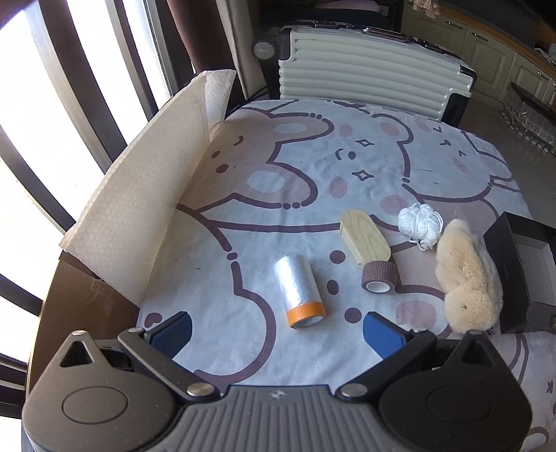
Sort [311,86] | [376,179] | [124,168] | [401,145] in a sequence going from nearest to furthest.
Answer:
[124,168] → [376,179] → [401,145] → [311,86]

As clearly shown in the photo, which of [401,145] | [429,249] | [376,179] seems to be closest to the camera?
[429,249]

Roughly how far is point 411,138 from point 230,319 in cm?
50.9

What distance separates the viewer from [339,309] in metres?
0.306

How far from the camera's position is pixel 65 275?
26.4 cm

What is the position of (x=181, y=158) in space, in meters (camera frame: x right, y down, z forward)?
(-0.157, -0.156, 0.389)

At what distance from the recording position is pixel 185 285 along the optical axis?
34.1cm

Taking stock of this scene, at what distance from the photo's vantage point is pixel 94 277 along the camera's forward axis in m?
0.303

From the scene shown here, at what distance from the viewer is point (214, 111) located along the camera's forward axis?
0.488 meters

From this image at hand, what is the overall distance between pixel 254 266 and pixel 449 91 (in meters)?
0.609

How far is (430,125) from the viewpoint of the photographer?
49.0cm

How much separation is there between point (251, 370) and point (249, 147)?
0.395 metres

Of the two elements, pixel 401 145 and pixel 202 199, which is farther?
pixel 401 145

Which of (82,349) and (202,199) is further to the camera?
(202,199)

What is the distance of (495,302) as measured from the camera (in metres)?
0.222

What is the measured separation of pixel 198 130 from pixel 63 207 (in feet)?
0.899

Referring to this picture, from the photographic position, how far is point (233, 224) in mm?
385

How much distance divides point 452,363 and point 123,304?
39.0cm

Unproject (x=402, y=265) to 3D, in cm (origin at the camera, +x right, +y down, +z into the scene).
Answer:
(17.4, 1.8, 32.7)

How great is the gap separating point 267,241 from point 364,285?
0.145m

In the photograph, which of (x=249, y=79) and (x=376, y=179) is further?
(x=249, y=79)

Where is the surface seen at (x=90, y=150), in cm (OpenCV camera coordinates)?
(-31.0, -16.9, 32.3)

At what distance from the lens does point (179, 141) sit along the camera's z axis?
0.365 metres
